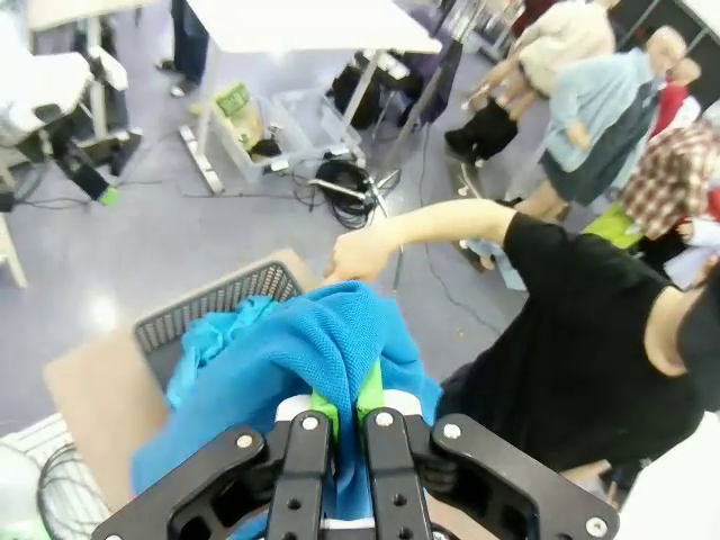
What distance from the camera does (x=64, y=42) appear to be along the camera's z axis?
2123 millimetres

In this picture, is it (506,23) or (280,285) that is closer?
(280,285)

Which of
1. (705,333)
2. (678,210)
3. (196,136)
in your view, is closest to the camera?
(705,333)

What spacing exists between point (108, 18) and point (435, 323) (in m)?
2.418

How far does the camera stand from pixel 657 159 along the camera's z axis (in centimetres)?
158.1

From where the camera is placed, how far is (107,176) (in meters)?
1.768

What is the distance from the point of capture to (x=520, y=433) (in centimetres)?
78.2

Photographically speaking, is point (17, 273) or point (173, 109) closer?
point (17, 273)

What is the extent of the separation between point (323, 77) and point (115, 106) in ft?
5.267

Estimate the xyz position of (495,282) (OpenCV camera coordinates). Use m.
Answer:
(0.820, 0.006, 2.384)

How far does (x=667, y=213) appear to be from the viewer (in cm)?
159.7

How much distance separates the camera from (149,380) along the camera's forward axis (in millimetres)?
661

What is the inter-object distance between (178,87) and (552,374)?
2570mm

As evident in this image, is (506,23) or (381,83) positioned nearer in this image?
(381,83)

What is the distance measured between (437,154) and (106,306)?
2.324 meters

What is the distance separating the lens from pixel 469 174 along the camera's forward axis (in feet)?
9.201

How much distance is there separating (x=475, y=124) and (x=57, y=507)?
10.117 feet

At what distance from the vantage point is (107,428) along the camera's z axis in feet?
1.930

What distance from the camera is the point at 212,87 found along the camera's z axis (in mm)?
1645

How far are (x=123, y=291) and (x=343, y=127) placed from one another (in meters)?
1.601

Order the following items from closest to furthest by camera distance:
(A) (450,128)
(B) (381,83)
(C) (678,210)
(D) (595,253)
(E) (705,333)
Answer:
(E) (705,333), (D) (595,253), (C) (678,210), (B) (381,83), (A) (450,128)

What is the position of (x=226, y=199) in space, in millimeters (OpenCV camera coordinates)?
(-676, -417, 1968)

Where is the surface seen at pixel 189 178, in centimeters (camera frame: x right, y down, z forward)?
(-88.6, -53.8, 195.0)
